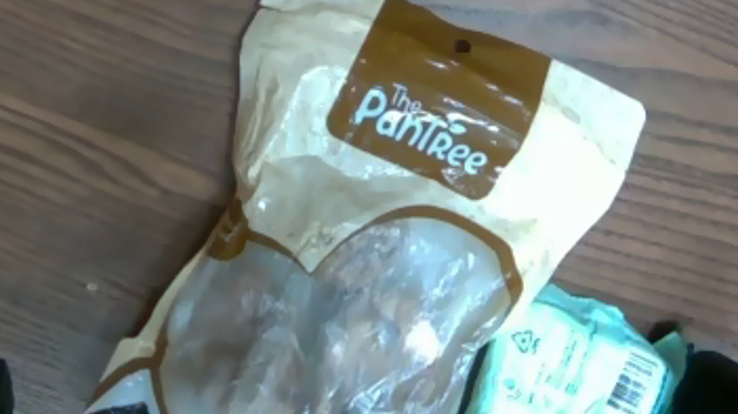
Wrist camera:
How far must the arm move sideways so the gripper is aligned with the Pantree pouch at [392, 246] in inches? Answer in a sentence. With respect to the gripper tips, the lateral displacement of the Pantree pouch at [392, 246] is 0.9 inches to the right.
How far forward along the gripper's axis does the Pantree pouch at [392, 246] sit relative to the gripper's fingertips in inches? Answer in a sentence. The axial distance from the jaws to the Pantree pouch at [392, 246] is 5.3 inches.
